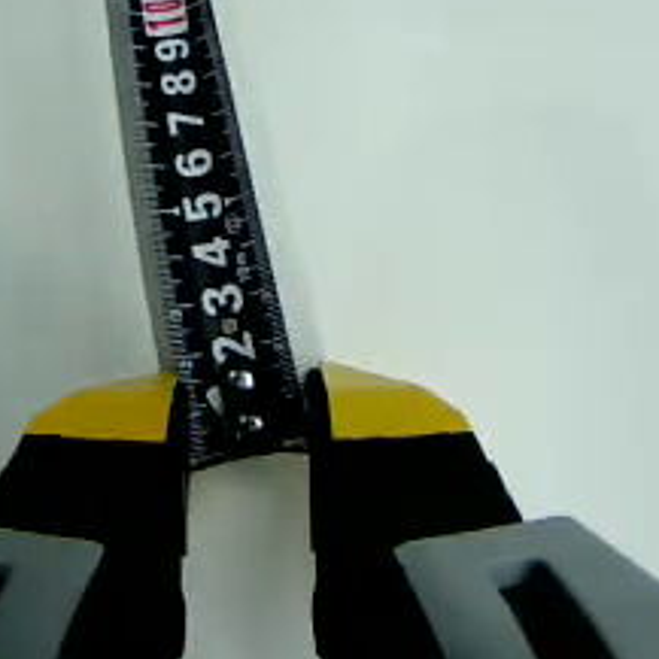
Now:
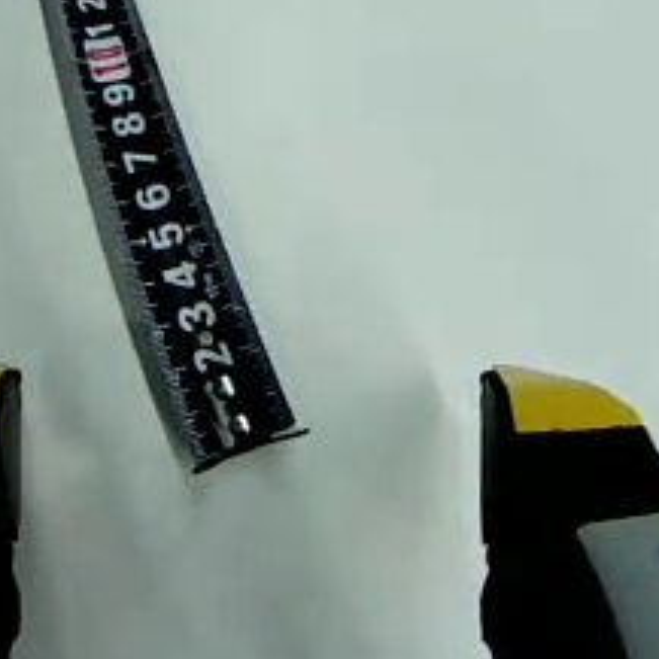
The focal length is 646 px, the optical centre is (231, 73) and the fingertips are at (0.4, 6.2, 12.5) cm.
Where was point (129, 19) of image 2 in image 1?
out of view
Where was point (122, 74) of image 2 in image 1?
[179, 28]
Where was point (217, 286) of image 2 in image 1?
[249, 269]
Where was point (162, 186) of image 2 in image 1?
[205, 152]
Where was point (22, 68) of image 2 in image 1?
[75, 14]
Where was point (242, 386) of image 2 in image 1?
[261, 383]
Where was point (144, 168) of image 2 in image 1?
[188, 131]
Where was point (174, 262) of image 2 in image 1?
[206, 237]
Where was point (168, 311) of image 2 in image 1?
[192, 290]
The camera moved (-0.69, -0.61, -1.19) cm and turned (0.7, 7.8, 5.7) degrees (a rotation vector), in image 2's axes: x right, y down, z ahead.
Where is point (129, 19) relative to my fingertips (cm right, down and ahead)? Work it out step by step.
Same point in image 1: out of view, so can't triangulate
Depth by eye ≈ 17.4 cm
Right of the camera = (x − centre x) × depth ÷ focal length = (129 − 231) × 17.4 ÷ 646 = -2.7 cm
Down from the camera = (y − centre y) × depth ÷ focal length = (19 − 73) × 17.4 ÷ 646 = -1.5 cm
Offset = (right, down, depth) − fingertips = (-2.7, -1.5, 17.4) − (0.4, 6.2, 12.5) = (-3.1, -7.7, 4.9) cm
Would the fingertips close on that exact spot? no
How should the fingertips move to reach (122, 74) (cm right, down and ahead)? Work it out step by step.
Same point in image 1: (179, 28)
Lens distortion: small
With the camera's turn undone = (179, 28) rotated by (-0.7, -7.8, -5.7) degrees = (85, 45)
Parallax in x = 85 − 122 = -37 px
Pixels from centre = 85 − 231 = -146 px
Depth = (focal length × move right − pixels from centre × move ahead) ÷ parallax = (646 × (-0.69) − (-146) × (-1.19)) ÷ (-37) = (-445.74 − 173.74) ÷ (-37) = -619.48 ÷ (-37) = 16.7 cm
Right of the camera = (x − centre x) × depth ÷ focal length = (122 − 231) × 16.7 ÷ 646 = -2.8 cm
Down from the camera = (y − centre y) × depth ÷ focal length = (74 − 73) × 16.7 ÷ 646 = 0.0 cm
Offset = (right, down, depth) − fingertips = (-2.8, 0.0, 16.7) − (0.4, 6.2, 12.5) = (-3.2, -6.2, 4.2) cm
Would the fingertips close on that exact spot? no
